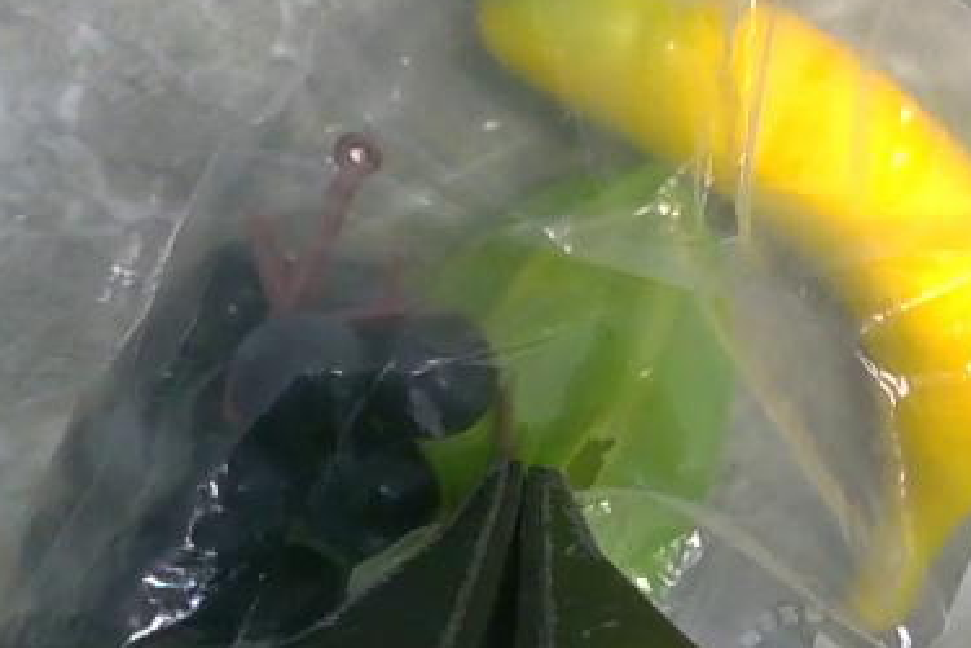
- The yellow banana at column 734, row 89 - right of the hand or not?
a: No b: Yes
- b
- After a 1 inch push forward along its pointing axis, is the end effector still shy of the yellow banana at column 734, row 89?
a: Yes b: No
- a
